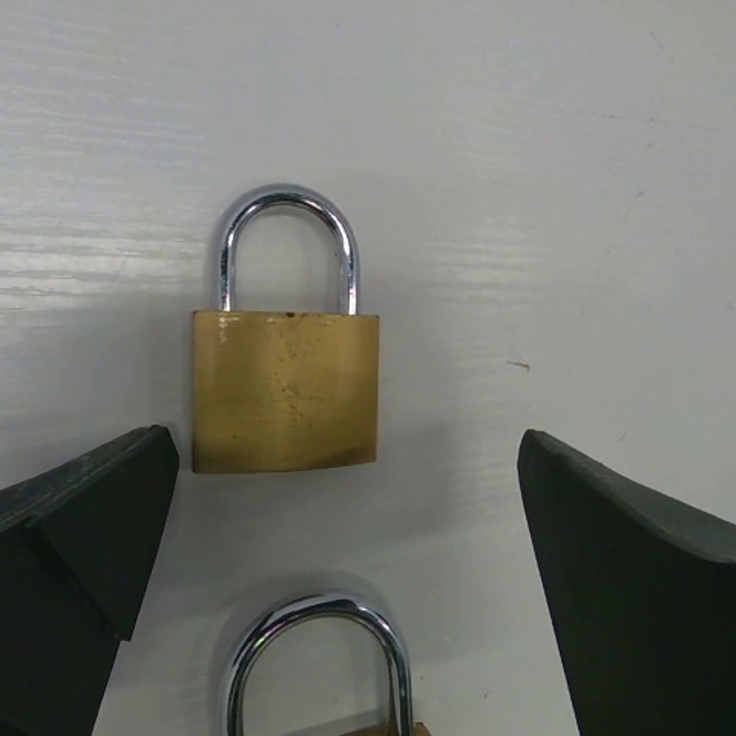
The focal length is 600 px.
The left-right offset of the shackle near (x=275, y=195) with respect to the end effector is 0.019 m left.
Compared with the jaws, the padlock near (x=285, y=382) is off to the left.
The range from the camera to the shackle near (x=275, y=195) is 0.157 m.
The axial distance from the jaws to the padlock near (x=285, y=382) is 0.011 m.
